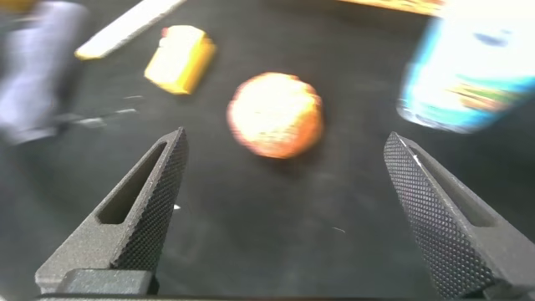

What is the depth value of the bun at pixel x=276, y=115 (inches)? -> 8.8 inches, roughly.
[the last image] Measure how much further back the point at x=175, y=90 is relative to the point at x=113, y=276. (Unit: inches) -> Estimated 9.6 inches.
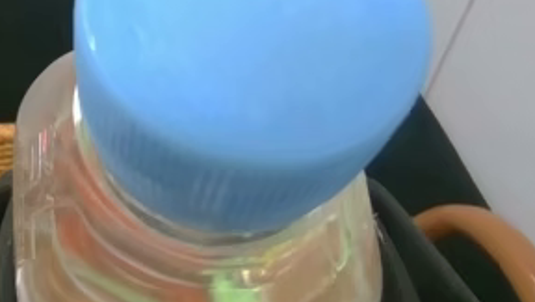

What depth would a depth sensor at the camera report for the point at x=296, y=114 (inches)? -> Roughly 2.6 inches from the viewpoint.
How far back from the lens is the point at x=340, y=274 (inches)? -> Roughly 4.1 inches from the viewpoint.
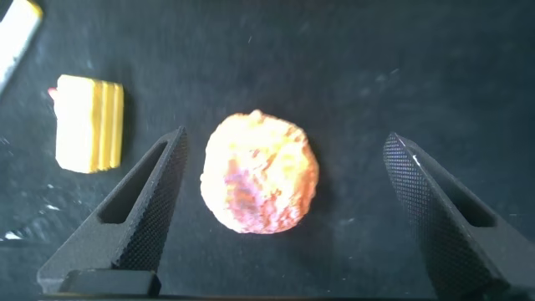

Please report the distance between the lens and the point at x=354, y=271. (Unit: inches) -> Close to 7.7 inches.
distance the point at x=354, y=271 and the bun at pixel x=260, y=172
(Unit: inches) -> I get 4.4 inches.
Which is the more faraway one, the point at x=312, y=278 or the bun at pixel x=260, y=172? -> The point at x=312, y=278 is more distant.
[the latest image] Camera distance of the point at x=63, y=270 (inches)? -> Around 2.5 inches.
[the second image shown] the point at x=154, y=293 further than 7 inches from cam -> No
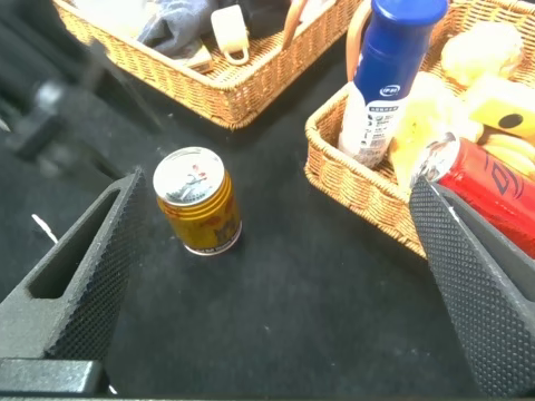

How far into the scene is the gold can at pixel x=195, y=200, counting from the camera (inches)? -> 11.2 inches from the camera.
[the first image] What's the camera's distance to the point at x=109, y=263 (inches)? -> Its depth is about 2.7 inches.
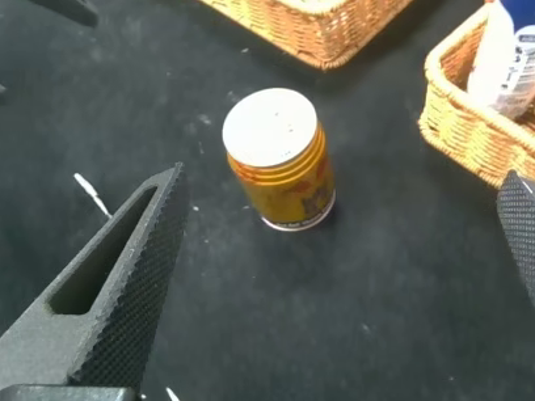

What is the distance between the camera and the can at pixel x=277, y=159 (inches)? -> Somewhere near 10.0 inches.
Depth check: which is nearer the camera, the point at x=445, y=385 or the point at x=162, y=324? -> That's the point at x=445, y=385.
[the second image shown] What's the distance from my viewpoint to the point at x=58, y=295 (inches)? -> 3.6 inches from the camera.
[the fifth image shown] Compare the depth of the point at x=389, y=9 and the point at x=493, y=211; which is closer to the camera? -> The point at x=493, y=211 is closer.
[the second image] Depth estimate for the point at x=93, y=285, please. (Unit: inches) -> The depth is 3.6 inches.
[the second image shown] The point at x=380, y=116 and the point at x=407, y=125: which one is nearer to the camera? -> The point at x=380, y=116.
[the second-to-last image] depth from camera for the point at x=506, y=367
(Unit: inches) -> The camera is 3.1 inches from the point at x=506, y=367.
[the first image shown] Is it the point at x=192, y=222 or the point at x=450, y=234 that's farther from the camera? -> That's the point at x=192, y=222.
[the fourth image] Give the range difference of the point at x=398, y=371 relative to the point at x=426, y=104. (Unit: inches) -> -2.7 inches, approximately.
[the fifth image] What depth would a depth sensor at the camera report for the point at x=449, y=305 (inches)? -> That's 10.8 inches.
